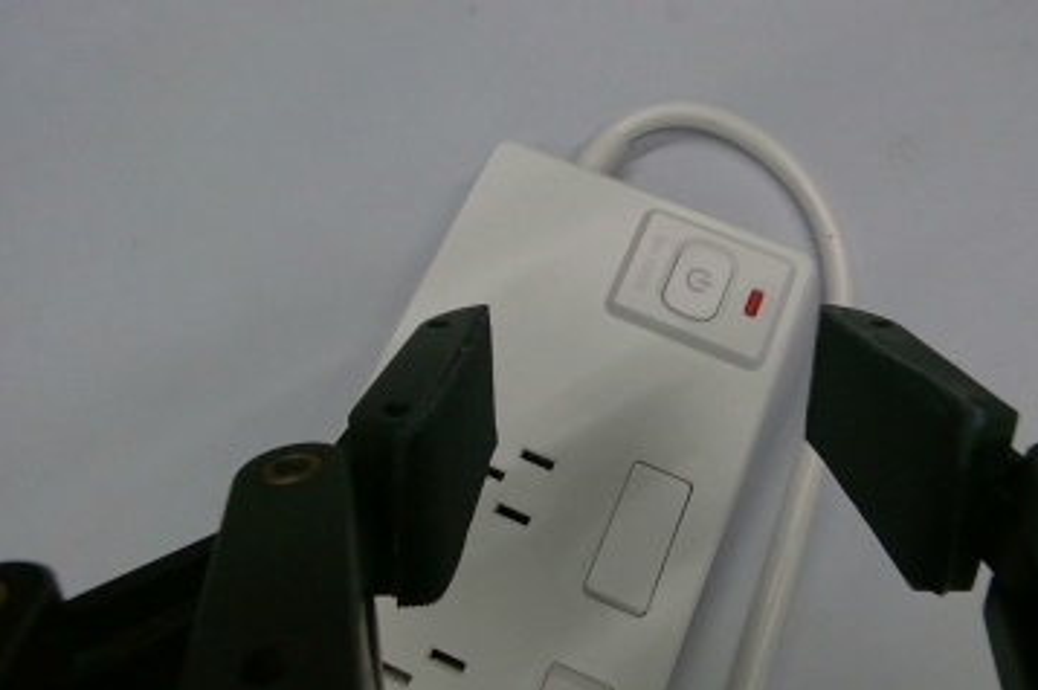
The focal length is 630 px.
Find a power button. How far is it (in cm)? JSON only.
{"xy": [703, 268], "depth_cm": 14.6}
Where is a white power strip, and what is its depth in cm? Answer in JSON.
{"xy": [645, 297], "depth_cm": 14.5}
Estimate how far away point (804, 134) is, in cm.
18.4
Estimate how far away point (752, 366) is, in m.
0.142
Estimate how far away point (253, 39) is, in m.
0.195
